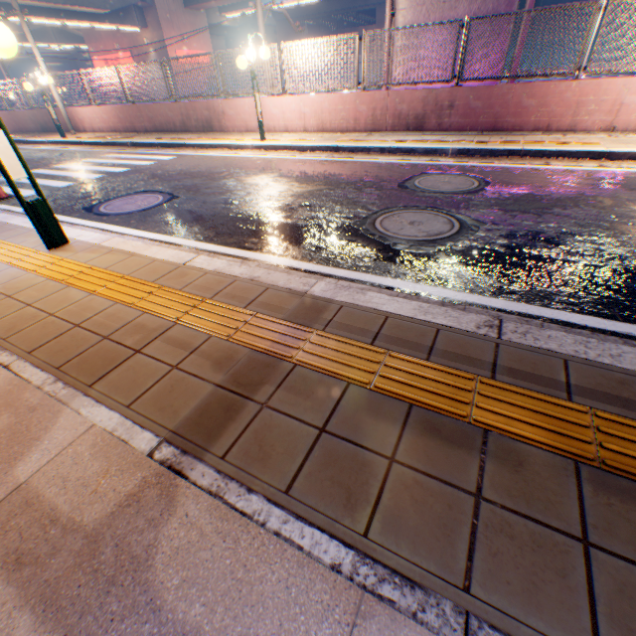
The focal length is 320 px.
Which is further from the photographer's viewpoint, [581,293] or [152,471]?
[581,293]

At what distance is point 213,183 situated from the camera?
259 inches

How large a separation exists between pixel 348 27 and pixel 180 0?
24.2 metres

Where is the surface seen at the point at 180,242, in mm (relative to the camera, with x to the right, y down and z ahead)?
(-1775, -968, 4102)

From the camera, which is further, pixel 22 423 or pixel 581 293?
pixel 581 293

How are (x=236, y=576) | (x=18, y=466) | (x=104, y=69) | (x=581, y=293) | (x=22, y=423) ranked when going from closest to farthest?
(x=236, y=576) < (x=18, y=466) < (x=22, y=423) < (x=581, y=293) < (x=104, y=69)

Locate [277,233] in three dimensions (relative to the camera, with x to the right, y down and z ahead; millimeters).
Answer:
(-528, -1116, 4176)

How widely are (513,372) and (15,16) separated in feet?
68.7

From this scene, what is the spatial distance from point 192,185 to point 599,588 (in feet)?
24.5

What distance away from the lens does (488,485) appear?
1.29 metres

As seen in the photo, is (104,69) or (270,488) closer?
(270,488)

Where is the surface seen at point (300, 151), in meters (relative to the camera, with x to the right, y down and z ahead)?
(-0.47, -4.52, 8.64)

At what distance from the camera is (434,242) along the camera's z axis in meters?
3.64

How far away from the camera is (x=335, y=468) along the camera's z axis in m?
1.38

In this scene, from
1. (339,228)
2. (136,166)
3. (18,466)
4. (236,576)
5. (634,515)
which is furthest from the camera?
(136,166)

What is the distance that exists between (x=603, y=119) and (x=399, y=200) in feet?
19.7

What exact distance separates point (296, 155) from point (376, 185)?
12.2 feet

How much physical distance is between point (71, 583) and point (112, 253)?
312 cm

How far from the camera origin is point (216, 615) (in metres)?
1.02

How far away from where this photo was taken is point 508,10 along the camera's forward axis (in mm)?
7941

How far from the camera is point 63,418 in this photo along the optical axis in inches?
66.5

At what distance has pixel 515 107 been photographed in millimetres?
7598

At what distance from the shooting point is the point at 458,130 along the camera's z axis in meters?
8.36
